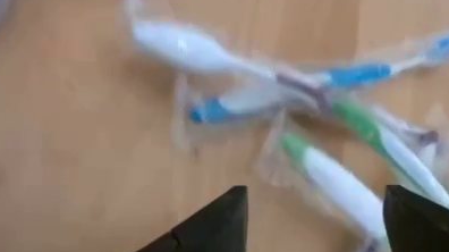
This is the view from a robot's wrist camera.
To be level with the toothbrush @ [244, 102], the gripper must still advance 2 in.
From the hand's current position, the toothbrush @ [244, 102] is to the left.
